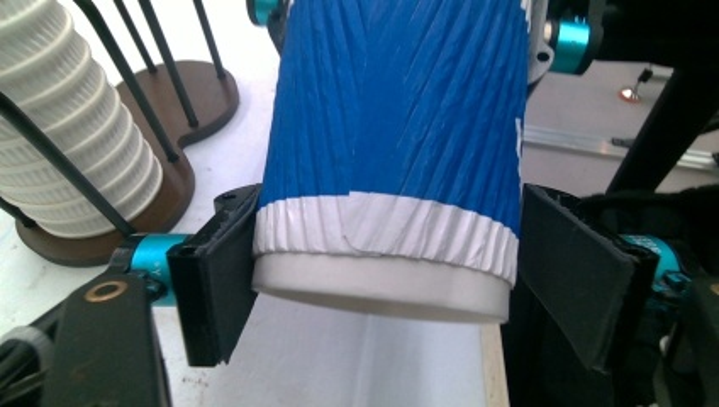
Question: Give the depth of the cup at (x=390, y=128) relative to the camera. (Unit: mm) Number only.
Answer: 71

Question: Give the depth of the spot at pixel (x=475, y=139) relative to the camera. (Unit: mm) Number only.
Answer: 72

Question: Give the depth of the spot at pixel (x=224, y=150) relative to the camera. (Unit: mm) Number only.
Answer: 288

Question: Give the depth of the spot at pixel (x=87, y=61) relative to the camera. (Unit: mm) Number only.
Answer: 179

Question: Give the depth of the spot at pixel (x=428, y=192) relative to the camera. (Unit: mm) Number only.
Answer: 69

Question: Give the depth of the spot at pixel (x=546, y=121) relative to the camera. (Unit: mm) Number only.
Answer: 1284

